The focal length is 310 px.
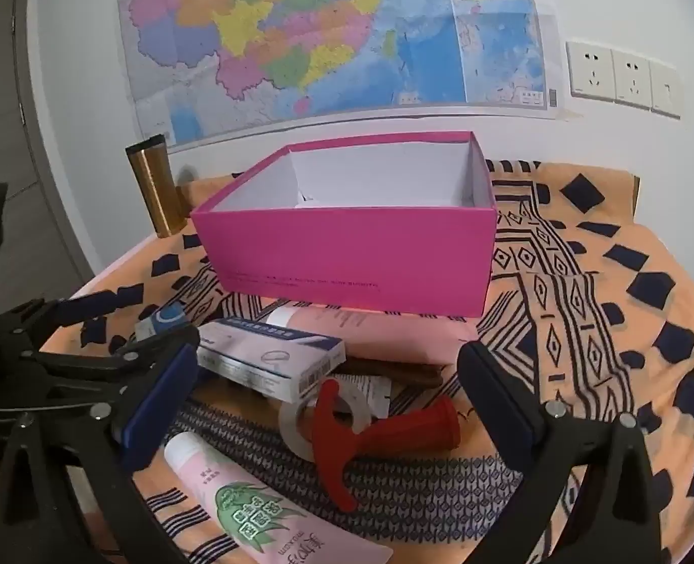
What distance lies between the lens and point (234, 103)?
19.93 inches

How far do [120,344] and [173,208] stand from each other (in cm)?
33.8

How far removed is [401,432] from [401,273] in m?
0.132

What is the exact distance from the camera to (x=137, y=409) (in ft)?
0.205

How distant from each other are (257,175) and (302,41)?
0.839 ft

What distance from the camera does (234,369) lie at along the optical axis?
188mm

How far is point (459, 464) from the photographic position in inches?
6.26

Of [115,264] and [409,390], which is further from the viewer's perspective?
[115,264]

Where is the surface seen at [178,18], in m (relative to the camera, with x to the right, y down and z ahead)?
(-0.352, -0.556, 0.405)

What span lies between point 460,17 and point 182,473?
0.588m

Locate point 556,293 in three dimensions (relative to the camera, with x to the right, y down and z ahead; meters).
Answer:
(0.203, 0.016, 0.252)

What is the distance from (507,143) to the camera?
1.310ft

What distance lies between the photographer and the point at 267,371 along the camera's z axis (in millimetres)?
175

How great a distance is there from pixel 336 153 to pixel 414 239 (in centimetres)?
28.0

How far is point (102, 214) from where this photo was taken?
3.041 ft

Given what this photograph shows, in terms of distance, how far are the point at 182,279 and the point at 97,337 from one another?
149mm

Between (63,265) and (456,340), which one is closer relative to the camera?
(456,340)

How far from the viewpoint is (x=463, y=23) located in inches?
12.18

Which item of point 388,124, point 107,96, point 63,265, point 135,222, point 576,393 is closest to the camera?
point 576,393

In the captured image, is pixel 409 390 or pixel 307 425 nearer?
pixel 307 425

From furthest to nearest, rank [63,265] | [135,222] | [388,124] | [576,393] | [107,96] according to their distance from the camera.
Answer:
[63,265]
[135,222]
[107,96]
[388,124]
[576,393]

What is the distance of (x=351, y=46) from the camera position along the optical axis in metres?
0.384

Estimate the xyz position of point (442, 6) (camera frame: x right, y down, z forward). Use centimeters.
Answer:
(15.0, -39.3, 30.3)
